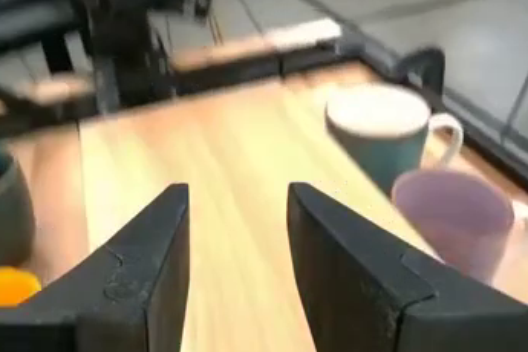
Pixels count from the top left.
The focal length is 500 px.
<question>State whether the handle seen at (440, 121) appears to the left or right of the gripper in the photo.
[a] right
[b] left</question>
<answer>[a] right</answer>
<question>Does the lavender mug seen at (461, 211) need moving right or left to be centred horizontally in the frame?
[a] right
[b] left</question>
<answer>[b] left</answer>
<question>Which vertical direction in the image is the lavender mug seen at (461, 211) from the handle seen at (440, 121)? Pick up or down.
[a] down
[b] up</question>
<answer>[a] down</answer>
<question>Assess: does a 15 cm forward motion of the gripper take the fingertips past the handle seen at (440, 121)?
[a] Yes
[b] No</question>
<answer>[b] No</answer>
